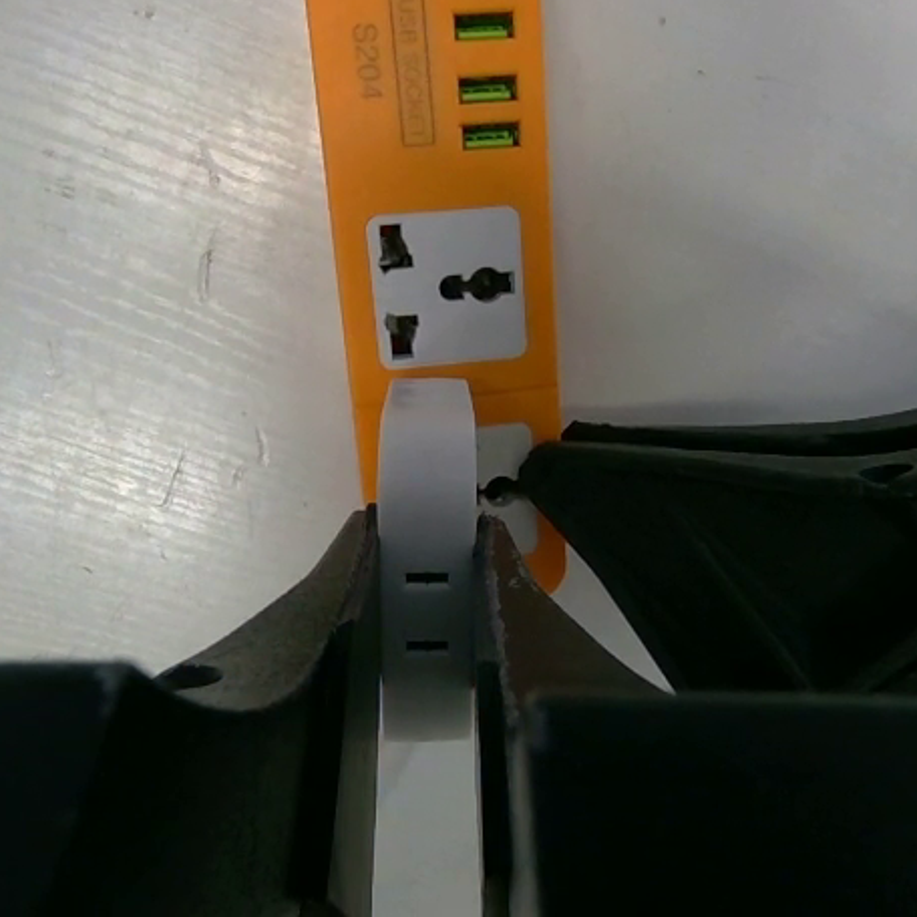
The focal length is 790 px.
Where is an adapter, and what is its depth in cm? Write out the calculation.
Pixel: (425, 37)
Opposite edges: (332, 226), (547, 207)
Size in the image = √((547 - 332)² + (226 - 207)²) = 216 px
Real size ≈ 4.7 cm
Distance = focal length · real size / size in the image = 790 · 4.7 / 216 = 17.2 cm
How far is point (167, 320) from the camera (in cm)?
19.7
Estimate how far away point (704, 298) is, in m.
0.21
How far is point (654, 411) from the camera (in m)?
0.22
